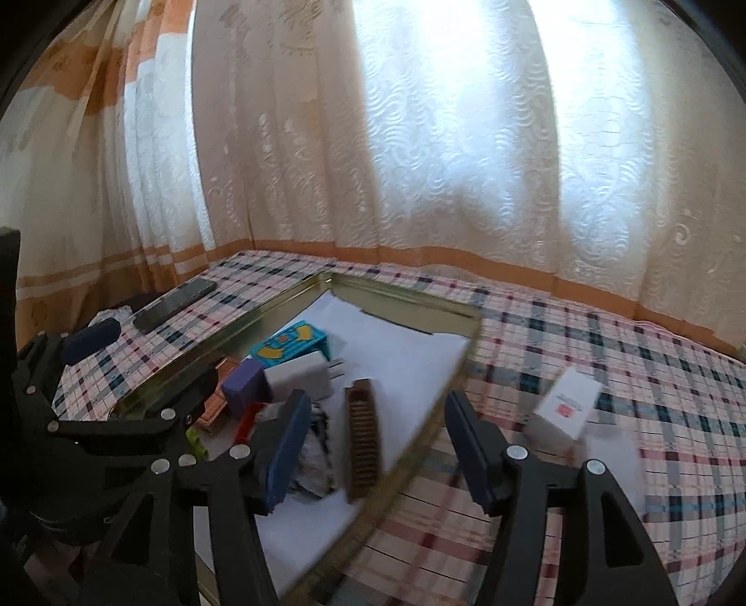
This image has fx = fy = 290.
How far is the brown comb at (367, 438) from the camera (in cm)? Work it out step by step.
True size ≈ 2.1 cm
Endpoints: (348, 439), (380, 438)
Size in pixels = √((380 − 348)² + (439 − 438)²) = 32 px
Distance from the camera = focal length × true size ÷ size in pixels = 290 × 2.1 ÷ 32 = 19.0 cm
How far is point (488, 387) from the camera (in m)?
0.237
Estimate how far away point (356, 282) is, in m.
0.327
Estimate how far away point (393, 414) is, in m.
0.213
